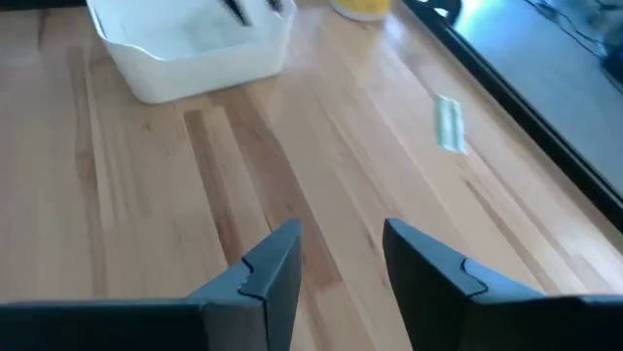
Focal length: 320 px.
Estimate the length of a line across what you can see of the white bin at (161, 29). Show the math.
Physical size ~ 17.9 cm
Edges: (109, 51), (285, 51)
Size in the image = 285 - 109 = 176 px
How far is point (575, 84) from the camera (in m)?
0.510
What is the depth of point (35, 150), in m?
0.293
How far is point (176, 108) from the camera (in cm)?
34.8
